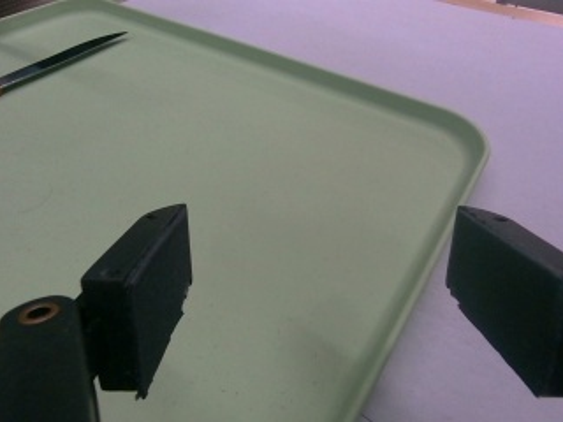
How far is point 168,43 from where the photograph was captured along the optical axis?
30.8 centimetres

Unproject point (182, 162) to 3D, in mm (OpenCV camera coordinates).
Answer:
(-54, -27, 210)

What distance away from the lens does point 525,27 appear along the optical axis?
347mm

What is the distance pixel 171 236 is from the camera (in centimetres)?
8.3

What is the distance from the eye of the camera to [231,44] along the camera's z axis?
0.29 m

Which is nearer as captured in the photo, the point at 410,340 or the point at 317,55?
the point at 410,340

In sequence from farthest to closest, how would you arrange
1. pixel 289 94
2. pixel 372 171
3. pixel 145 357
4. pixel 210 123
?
pixel 289 94
pixel 210 123
pixel 372 171
pixel 145 357

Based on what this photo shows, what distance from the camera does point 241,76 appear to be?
0.27 meters

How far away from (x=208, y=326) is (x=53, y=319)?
0.09m

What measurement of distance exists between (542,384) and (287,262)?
10.6cm

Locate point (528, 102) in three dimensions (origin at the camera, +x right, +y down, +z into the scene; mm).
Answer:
(171, -75, 261)

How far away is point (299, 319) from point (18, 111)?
224mm

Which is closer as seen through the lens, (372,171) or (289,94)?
(372,171)

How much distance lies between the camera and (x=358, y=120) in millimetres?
236

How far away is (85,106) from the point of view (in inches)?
9.72

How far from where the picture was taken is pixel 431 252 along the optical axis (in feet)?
0.53

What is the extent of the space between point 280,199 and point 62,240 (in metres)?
0.10

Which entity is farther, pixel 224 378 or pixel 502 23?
pixel 502 23

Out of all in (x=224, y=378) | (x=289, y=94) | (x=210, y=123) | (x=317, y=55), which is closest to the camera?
(x=224, y=378)

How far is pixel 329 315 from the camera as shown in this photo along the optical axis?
0.15m

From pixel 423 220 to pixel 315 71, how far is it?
0.13 meters

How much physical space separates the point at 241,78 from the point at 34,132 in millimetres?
135

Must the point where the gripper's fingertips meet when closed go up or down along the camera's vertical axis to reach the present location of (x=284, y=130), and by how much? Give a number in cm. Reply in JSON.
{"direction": "up", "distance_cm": 5.4}

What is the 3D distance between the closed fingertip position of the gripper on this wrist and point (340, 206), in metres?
0.08

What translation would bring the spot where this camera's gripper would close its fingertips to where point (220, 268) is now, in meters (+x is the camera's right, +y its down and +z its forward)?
(-0.036, 0.018, 0.051)

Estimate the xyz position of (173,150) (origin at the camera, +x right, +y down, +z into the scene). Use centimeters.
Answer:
(-6.1, -3.4, 21.7)

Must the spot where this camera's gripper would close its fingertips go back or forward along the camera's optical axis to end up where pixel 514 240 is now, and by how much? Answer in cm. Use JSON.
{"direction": "back", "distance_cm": 3.3}
